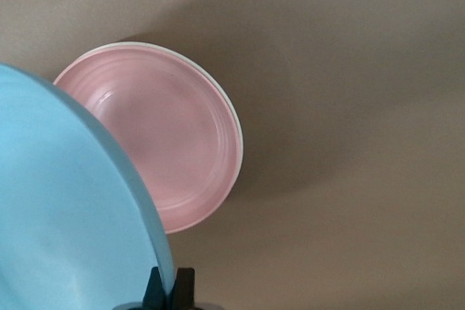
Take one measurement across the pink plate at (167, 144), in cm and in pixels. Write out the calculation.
True size ≈ 17.7 cm
Edge pixels: (107, 45), (223, 199)
Size in pixels = √((223 − 107)² + (199 − 45)²) = 193 px
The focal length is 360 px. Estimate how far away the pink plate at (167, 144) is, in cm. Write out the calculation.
Depth = focal length × true size ÷ size in pixels = 360 × 17.7 ÷ 193 = 33.0 cm
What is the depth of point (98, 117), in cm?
34.2
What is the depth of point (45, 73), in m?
0.360
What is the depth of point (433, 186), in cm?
34.9
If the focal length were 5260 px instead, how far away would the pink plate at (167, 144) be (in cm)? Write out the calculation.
Depth = focal length × true size ÷ size in pixels = 5260 × 17.7 ÷ 193 = 482.4 cm
